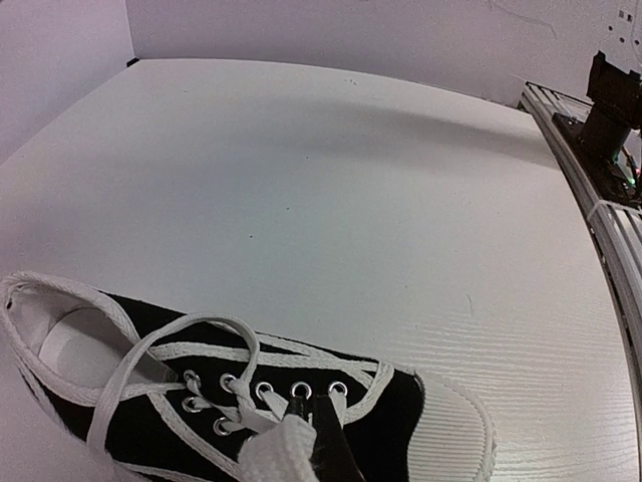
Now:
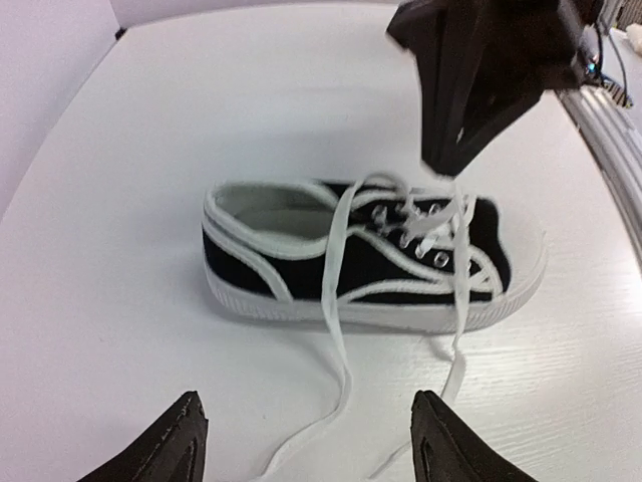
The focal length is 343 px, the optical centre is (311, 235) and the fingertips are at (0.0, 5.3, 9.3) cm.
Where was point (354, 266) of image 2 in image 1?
[134, 437]
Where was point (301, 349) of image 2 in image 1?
out of view
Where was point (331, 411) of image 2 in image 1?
out of view
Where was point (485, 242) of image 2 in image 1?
[382, 455]
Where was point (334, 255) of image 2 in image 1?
[102, 414]
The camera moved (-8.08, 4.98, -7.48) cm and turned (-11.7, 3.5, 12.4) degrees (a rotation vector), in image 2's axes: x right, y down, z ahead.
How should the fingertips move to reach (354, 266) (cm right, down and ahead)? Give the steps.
Match in image 1: (134, 437)
Lens distortion: too large to triangulate
Depth by eye ≈ 18.7 cm
Right of the camera = (x - centre x) * depth / focal length = (354 - 311) * 18.7 / 343 = 2.3 cm
Down from the camera = (y - centre y) * depth / focal length = (266 - 235) * 18.7 / 343 = 1.7 cm
Offset = (right, down, depth) - fingertips = (2.3, 1.7, 18.7) - (0.0, 5.3, 9.3) = (2.3, -3.6, 9.4) cm
Would the fingertips close on that exact spot? no
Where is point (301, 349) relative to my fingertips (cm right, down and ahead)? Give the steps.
Match in image 1: out of view, so can't triangulate
Depth by eye ≈ 22.1 cm
Right of the camera ≈ -0.7 cm
Down from the camera ≈ 7.7 cm
Offset = (right, down, depth) - fingertips = (-0.7, 7.7, 22.1) - (0.0, 5.3, 9.3) = (-0.7, 2.4, 12.8) cm
Would the fingertips close on that exact spot? no
